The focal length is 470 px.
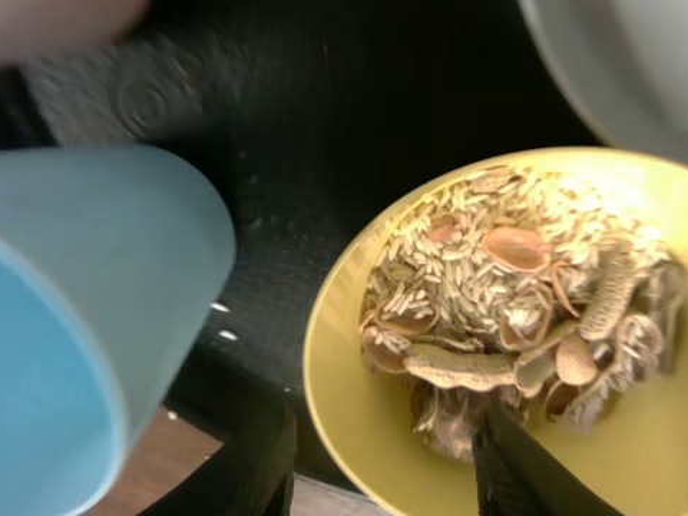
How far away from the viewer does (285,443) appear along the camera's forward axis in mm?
92

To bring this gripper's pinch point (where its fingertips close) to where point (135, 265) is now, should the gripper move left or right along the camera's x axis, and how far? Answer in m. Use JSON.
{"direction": "left", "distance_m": 0.055}

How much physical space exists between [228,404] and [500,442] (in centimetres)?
13.4

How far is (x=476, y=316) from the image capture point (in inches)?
5.63

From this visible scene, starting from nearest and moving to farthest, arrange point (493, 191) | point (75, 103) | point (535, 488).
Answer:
point (535, 488)
point (493, 191)
point (75, 103)

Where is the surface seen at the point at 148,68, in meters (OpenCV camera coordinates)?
(-0.059, -0.058, 0.146)

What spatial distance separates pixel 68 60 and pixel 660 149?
0.18 meters

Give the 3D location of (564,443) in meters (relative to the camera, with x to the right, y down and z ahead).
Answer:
(0.073, 0.062, 0.148)

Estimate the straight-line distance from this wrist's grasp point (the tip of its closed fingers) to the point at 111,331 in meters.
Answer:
0.06

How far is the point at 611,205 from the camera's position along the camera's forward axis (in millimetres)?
127

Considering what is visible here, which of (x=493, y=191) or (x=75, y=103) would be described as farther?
(x=75, y=103)

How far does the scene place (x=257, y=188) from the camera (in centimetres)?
15.6

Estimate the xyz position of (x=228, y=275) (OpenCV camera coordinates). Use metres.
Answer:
(-0.041, 0.006, 0.170)

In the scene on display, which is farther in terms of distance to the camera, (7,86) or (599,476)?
(7,86)

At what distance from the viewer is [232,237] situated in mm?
162

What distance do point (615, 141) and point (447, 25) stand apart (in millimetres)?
55

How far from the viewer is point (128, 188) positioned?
123 mm

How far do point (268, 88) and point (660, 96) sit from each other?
0.11 meters

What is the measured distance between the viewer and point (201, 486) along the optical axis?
0.06 meters

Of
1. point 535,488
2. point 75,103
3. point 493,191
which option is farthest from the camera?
point 75,103

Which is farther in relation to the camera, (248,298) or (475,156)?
(248,298)

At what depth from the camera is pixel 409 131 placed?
0.14 metres

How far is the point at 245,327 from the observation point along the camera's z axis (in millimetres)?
178

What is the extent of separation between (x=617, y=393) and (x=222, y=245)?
136 millimetres

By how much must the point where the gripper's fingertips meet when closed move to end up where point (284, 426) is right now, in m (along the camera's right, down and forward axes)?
(-0.019, -0.002, -0.004)

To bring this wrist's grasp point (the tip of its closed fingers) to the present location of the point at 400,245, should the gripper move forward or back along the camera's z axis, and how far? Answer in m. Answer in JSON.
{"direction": "forward", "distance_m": 0.049}
